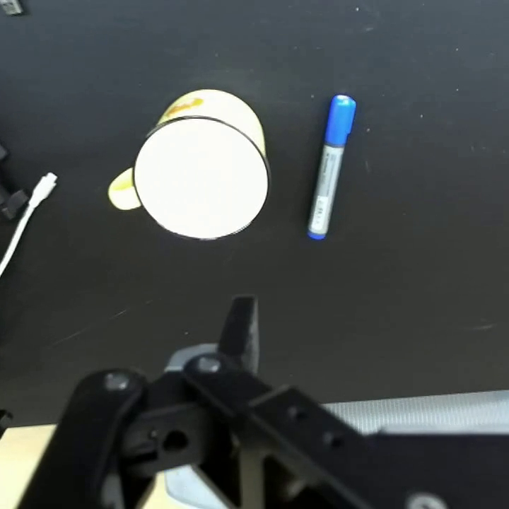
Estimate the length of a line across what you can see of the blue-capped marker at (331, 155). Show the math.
Actual span: about 13.2 cm
Edge pixels: (314, 239), (345, 95)
Apparent span = sqrt((345 - 314)^2 + (239 - 95)^2) = 147 px
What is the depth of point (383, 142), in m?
0.45
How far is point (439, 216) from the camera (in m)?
0.50
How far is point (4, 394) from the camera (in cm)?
58.9
